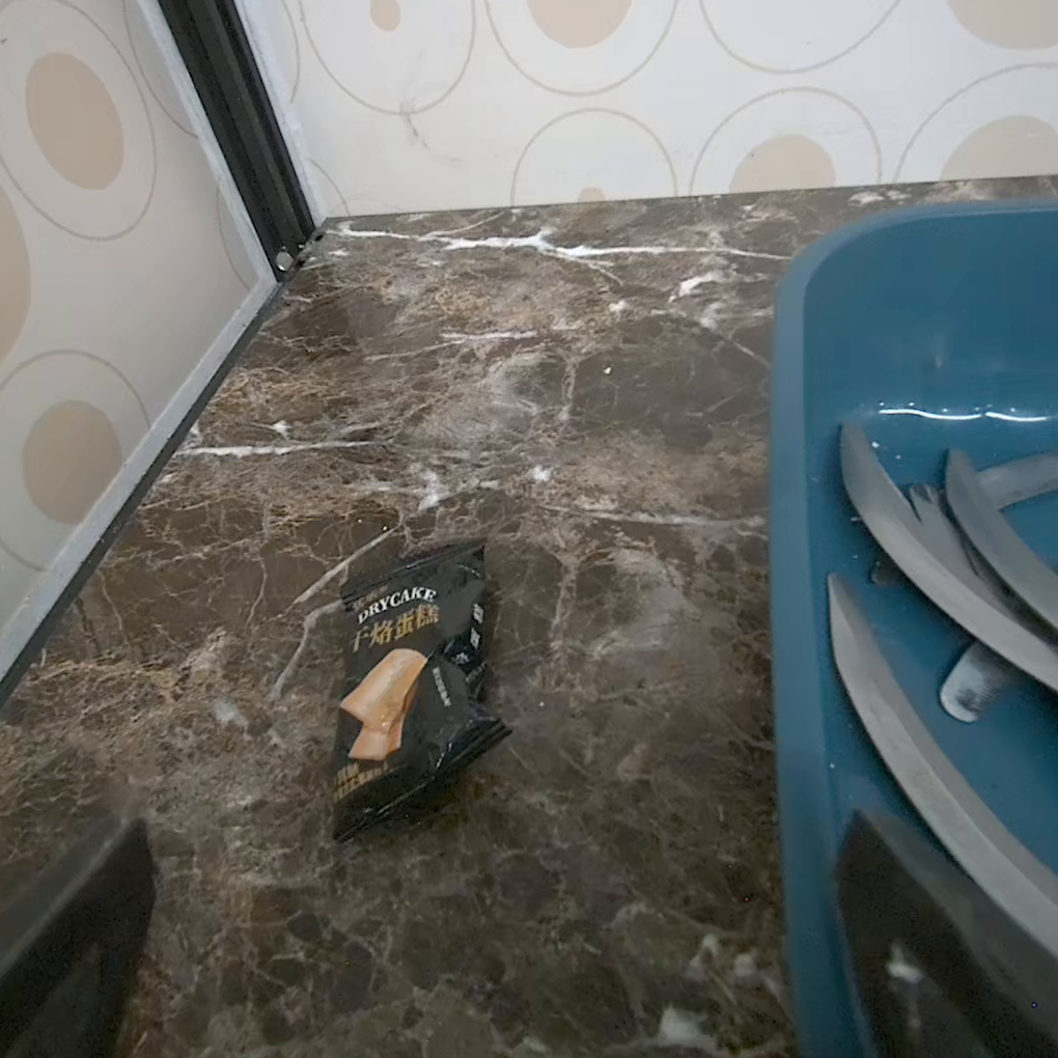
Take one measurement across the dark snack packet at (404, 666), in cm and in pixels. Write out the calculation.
Real span ≈ 6.5 cm
Edge pixels: (392, 571), (423, 800)
Apparent span = sqrt((423 - 392)^2 + (800 - 571)^2) = 231 px
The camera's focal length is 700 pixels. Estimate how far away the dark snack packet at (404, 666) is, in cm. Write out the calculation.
Distance from the camera = focal length * real span / apparent span = 700 * 6.5 / 231 = 19.7 cm
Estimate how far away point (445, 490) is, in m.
0.270
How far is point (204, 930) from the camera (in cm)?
18.0
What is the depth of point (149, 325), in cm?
39.6
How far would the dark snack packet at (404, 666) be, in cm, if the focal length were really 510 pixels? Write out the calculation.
Distance from the camera = focal length * real span / apparent span = 510 * 6.5 / 231 = 14.4 cm
